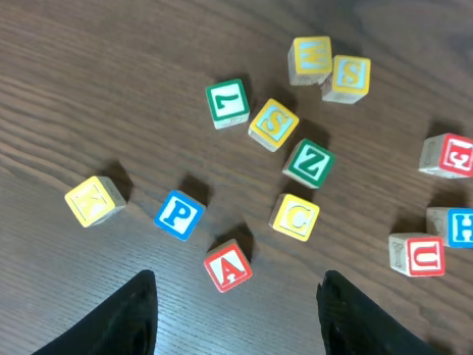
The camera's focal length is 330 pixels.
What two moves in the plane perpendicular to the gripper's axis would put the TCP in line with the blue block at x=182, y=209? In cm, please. left by 4.1; down by 6.8
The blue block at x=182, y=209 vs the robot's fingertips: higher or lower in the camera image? higher
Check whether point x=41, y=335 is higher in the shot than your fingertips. no
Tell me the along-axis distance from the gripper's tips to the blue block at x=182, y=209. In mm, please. 150
